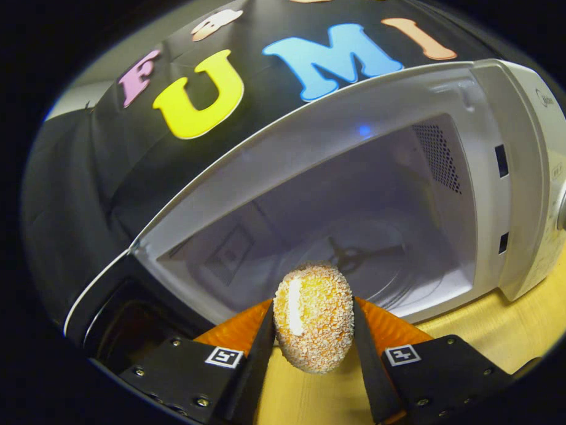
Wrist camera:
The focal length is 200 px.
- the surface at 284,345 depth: 98 millimetres
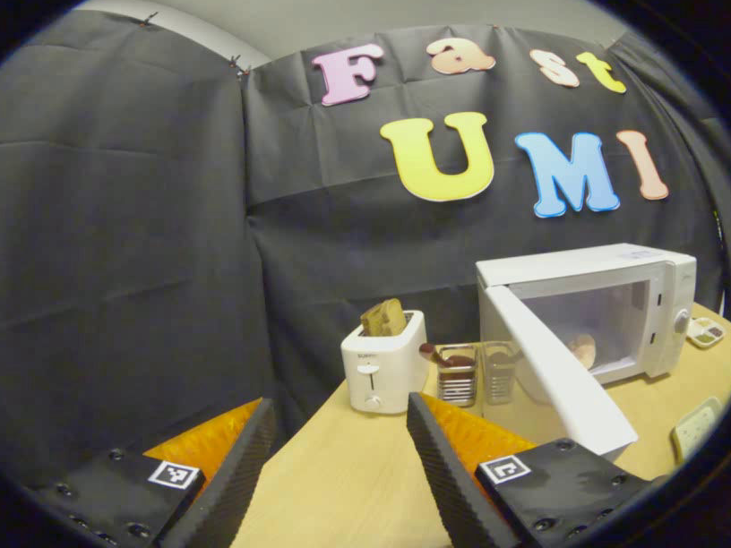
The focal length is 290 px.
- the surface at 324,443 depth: 412 millimetres
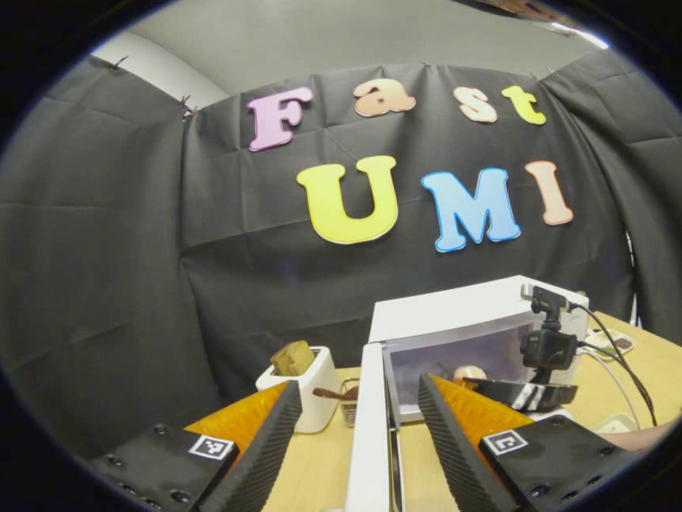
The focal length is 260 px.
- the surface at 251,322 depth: 800 millimetres
